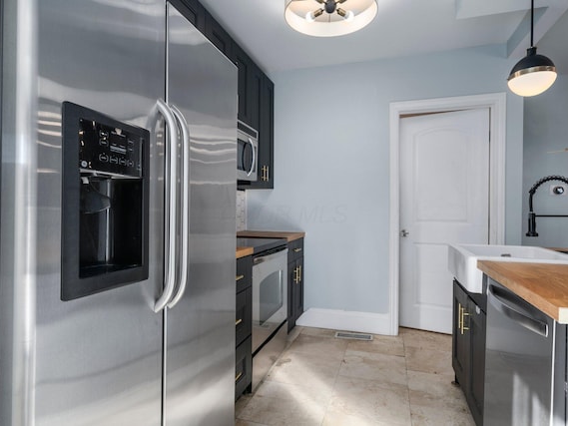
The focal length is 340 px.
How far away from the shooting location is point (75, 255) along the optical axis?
698mm

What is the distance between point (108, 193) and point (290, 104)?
2.65 metres

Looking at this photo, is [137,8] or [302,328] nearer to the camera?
[137,8]

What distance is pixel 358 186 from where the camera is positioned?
3.08 meters

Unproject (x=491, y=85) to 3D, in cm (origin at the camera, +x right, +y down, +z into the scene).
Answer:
(168, -103, 273)

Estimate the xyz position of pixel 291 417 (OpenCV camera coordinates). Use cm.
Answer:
(4, 108, 179)

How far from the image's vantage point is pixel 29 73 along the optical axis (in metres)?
0.61

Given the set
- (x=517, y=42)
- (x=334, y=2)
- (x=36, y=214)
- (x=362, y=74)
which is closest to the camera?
(x=36, y=214)

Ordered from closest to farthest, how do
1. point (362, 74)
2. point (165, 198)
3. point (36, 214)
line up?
point (36, 214)
point (165, 198)
point (362, 74)

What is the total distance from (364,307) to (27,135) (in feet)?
9.51

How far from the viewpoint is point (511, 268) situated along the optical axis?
127 cm

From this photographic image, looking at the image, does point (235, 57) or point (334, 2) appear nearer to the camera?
point (334, 2)

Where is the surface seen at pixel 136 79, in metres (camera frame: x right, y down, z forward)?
(-0.37, -0.34, 0.86)

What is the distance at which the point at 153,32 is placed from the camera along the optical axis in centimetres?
93

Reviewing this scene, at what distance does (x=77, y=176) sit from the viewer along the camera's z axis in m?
0.70

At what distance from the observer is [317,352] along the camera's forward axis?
2596 millimetres

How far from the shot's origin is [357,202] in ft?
10.1

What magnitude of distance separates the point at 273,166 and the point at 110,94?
253cm

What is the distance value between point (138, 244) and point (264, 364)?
1.60m

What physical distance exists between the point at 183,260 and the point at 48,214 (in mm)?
397

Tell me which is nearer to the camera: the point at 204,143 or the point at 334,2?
the point at 204,143

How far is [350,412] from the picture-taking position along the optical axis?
1.84 m

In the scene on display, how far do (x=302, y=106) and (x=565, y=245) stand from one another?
2.96 meters
